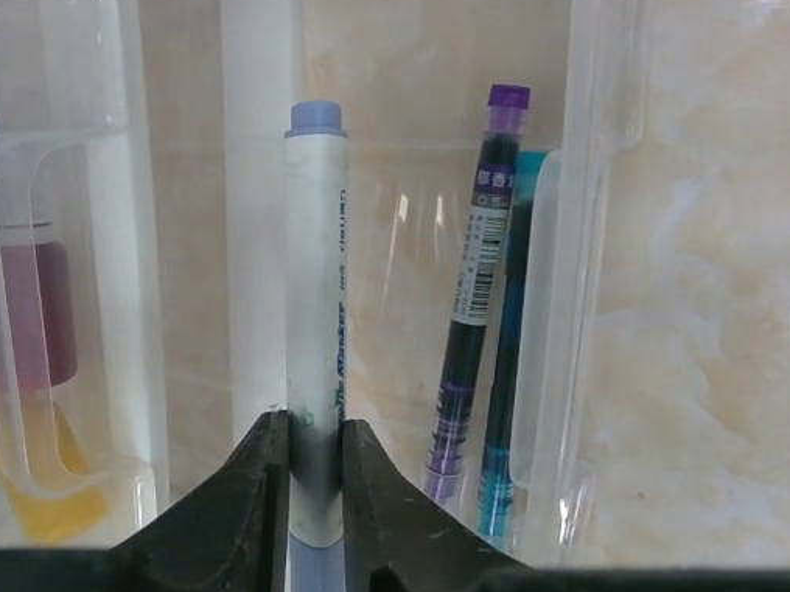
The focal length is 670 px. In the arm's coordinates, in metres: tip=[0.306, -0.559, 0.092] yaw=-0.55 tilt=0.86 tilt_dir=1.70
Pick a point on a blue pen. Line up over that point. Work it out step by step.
Blue pen: at (496, 477)
Spot straight below the gripper: (441, 373)
Error right in the image ≈ 0.024 m
Error up in the image ≈ -0.023 m
Image right, in the arm's axes = (cos(yaw), sin(yaw)) = (cos(-0.55), sin(-0.55)) = (0.853, -0.523)
Image up, in the arm's axes = (-sin(yaw), cos(yaw)) = (0.523, 0.853)
Move = error right × image right + error up × image up = 0.024 × (0.853, -0.523) + (-0.023) × (0.523, 0.853) = (0.008, -0.032) m
Goal = tip + move = (0.306, -0.559) + (0.008, -0.032) = (0.314, -0.591) m
Distance to move = √(0.008² + (-0.032)²) = 0.033 m
Lined up before the move (within 0.02 m)? 0.033 ≥ 0.02, so no
